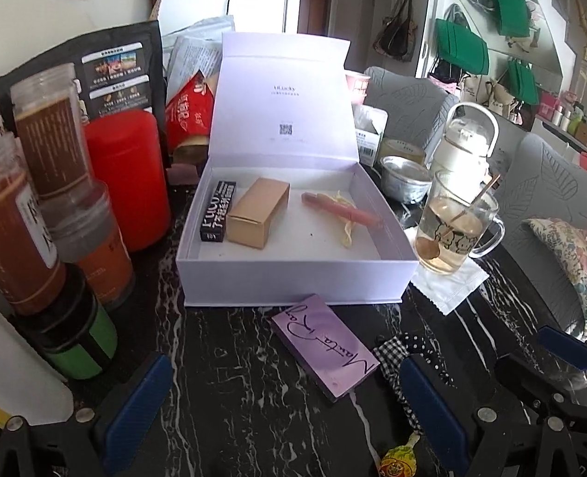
[request] Less than 10 cm from the camera: is that where the red canister at <127, 176> is? (yes/no)
[reply] No.
[request] The flat purple box at <324, 351> — depth in centimeters? Roughly is fine.
[reply] Around 22 cm.
[request] What is the Euclidean distance between the point at <95, 144> and the black lipstick carton at <217, 211> in centimeters? Roughly is fine.
[reply] Around 17 cm.
[request] how far the open lilac gift box at <297, 278> from the point at <105, 258>
[centimeters] Roughly is fine.
[reply] Around 17 cm.
[request] Camera-to-pink stick at <341, 209> range in centimeters? Roughly is fine.
[reply] Around 35 cm.
[request] how far between the yellow lollipop at <398, 464> and the pink stick at <341, 209>
[centimeters] Roughly is fine.
[reply] Around 29 cm.
[request] Please determine how far apart the tan cardboard box at <259, 213> and the red canister at <127, 176> are. [centimeters] Roughly is fine.
[reply] Around 15 cm.
[request] What's the distance from my viewpoint to the black lipstick carton at <217, 211> in centimeters? Roughly is fine.
[reply] Around 34 cm.
